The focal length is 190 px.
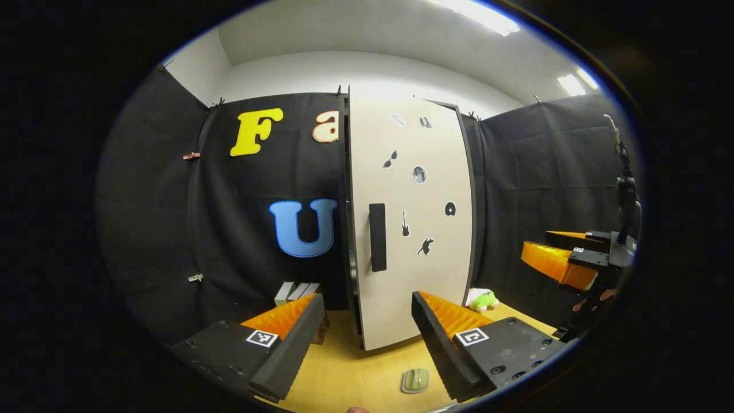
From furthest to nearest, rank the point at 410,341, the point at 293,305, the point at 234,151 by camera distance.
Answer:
the point at 234,151
the point at 410,341
the point at 293,305

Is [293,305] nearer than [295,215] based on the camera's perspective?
Yes

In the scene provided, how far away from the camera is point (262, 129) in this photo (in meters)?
0.782

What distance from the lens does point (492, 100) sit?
128.4 centimetres

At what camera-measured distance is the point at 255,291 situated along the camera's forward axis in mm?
753

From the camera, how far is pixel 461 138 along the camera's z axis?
47.9cm

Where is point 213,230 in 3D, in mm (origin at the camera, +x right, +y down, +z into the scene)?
(-745, 118, 662)

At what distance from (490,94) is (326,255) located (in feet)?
7.769

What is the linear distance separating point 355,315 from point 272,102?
123.5 cm

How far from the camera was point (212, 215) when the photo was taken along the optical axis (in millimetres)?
660

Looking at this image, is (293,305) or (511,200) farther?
(511,200)

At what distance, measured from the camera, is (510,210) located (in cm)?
108.0

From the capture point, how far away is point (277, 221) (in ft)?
2.654

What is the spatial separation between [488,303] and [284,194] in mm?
1143

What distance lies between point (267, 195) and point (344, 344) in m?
0.820

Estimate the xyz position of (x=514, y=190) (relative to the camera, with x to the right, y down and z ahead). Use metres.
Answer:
(1.157, -0.172, 1.084)

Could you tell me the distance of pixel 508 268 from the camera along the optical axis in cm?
100.0

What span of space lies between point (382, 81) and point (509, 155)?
115.6 centimetres

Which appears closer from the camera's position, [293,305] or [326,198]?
[293,305]

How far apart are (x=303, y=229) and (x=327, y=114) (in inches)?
28.43

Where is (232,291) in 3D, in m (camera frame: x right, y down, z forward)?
(-0.709, 0.495, 0.687)

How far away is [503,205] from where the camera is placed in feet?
3.613

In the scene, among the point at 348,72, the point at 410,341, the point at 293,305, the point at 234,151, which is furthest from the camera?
the point at 348,72
